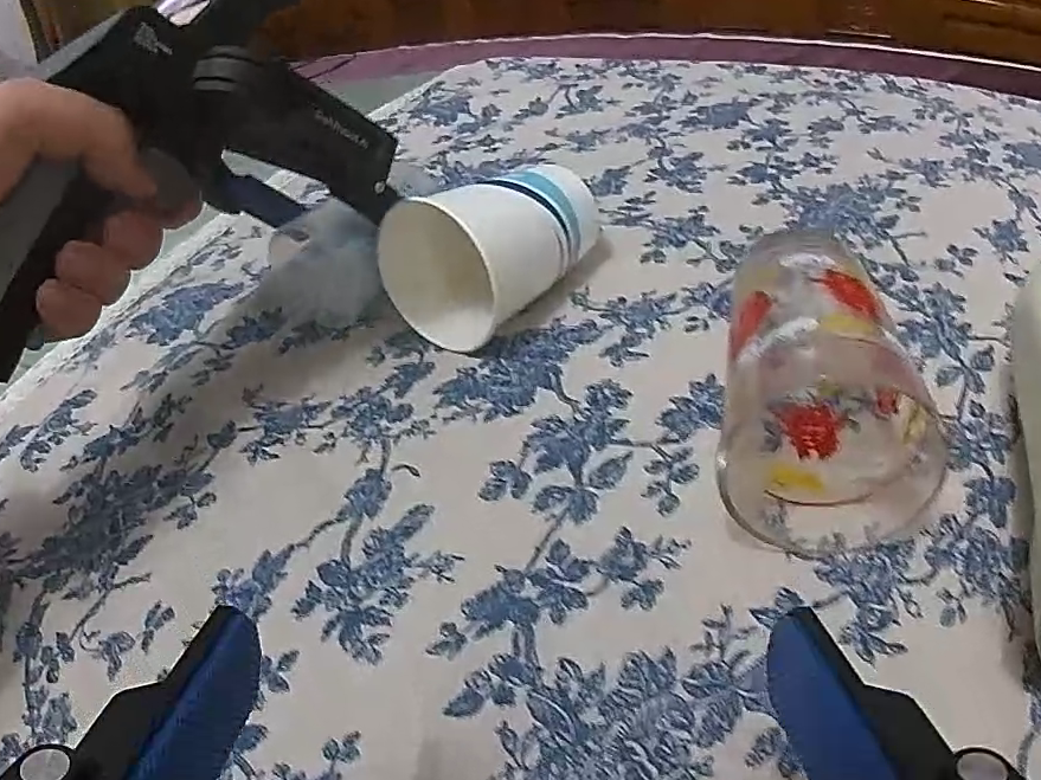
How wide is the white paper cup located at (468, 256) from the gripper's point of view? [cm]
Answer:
5.9 centimeters
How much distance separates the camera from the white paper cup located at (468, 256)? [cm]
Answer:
29.4 centimeters
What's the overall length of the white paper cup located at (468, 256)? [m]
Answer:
0.101 meters
